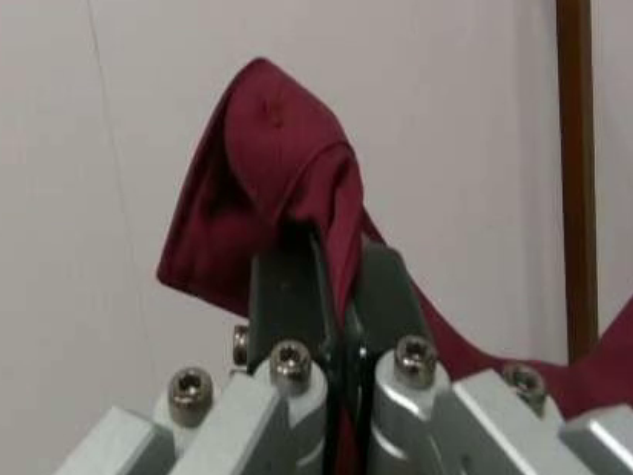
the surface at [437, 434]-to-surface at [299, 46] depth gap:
68.0cm
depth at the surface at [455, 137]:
92.1cm
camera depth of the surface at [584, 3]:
82.7cm
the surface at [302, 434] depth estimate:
8.5cm
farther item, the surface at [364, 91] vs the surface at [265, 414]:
the surface at [364, 91]
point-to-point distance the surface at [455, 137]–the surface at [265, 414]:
89.8cm
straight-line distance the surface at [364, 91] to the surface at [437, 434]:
76.9cm
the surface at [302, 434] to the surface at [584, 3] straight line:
90.5cm
